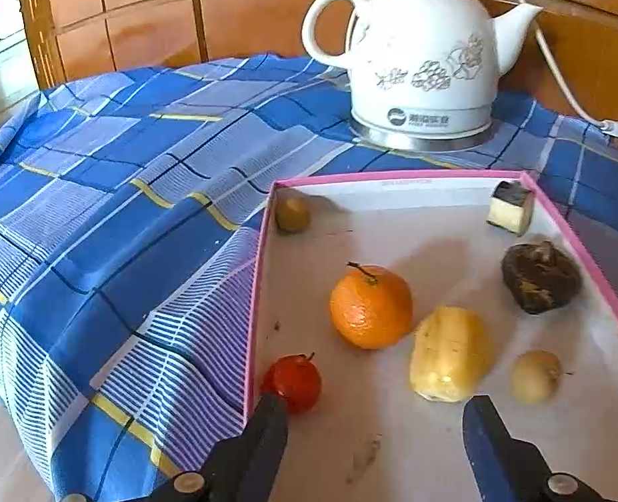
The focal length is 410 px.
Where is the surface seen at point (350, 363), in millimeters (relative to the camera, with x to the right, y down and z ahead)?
(20, 55, 197)

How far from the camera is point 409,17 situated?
31.1 centimetres

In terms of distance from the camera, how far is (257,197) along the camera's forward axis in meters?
0.326

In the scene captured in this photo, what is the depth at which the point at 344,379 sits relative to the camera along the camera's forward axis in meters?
0.191

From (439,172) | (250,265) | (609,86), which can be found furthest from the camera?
(609,86)

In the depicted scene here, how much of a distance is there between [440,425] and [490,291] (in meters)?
0.094

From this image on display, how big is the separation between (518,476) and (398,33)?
1.144ft

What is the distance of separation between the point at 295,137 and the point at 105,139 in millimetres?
297

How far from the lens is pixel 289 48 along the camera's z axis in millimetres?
642

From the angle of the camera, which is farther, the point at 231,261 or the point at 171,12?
the point at 171,12

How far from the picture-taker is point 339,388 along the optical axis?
18.7 centimetres

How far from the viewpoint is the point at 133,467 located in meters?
0.166

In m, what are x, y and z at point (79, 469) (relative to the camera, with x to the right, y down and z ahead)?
(-0.127, 0.108, 0.169)

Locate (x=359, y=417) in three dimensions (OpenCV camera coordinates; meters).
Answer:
(0.022, 0.075, 0.173)

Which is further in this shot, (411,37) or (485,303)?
(411,37)

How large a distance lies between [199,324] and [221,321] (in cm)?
1.2

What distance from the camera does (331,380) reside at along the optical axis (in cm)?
19.1

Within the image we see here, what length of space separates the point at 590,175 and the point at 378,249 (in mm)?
243

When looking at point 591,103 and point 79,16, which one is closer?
point 591,103

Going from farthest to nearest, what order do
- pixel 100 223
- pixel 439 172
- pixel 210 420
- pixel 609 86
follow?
pixel 609 86
pixel 100 223
pixel 439 172
pixel 210 420

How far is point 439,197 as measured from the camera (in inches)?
11.18

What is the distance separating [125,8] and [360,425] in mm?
1028

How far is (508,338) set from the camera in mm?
196
